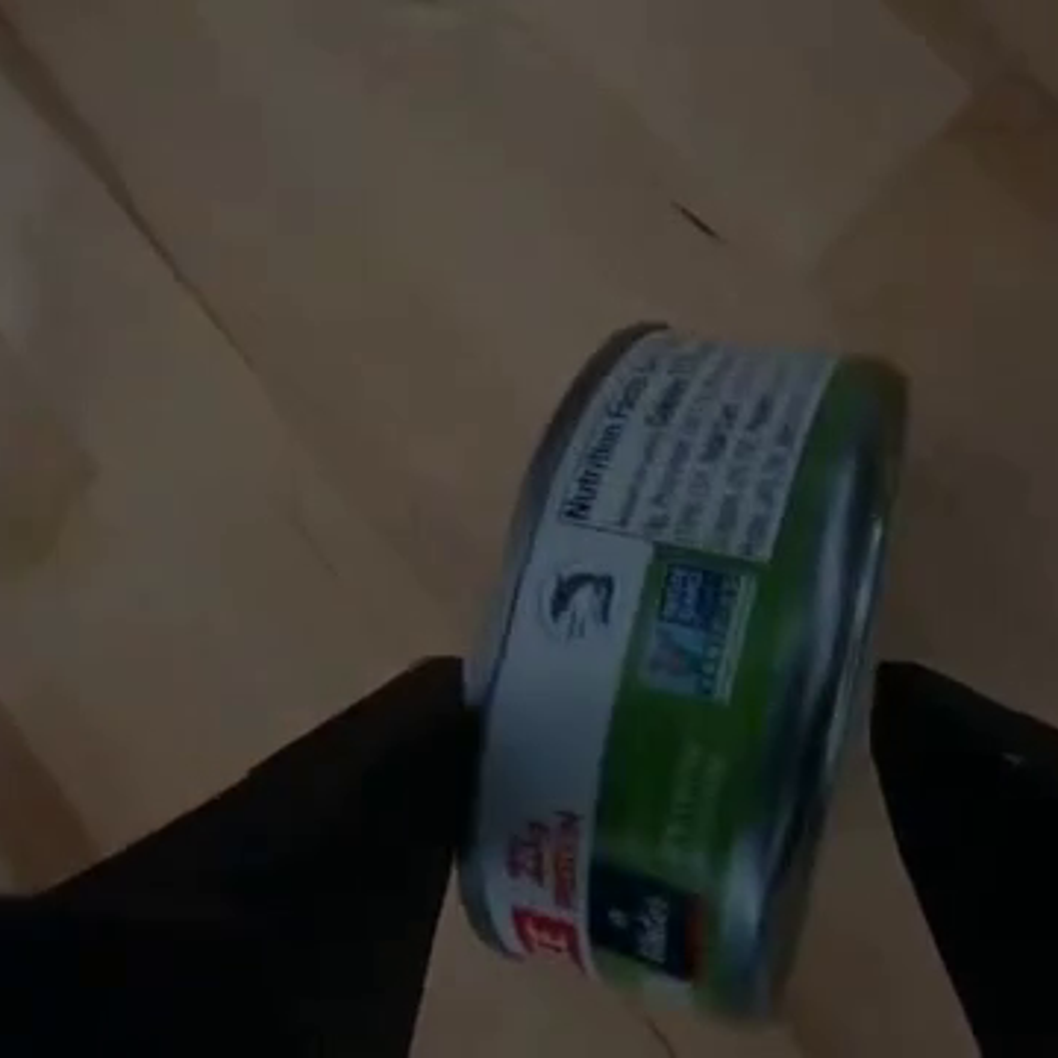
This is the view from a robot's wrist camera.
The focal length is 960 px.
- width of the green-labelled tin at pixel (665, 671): 34 mm
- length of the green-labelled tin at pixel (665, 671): 65 mm
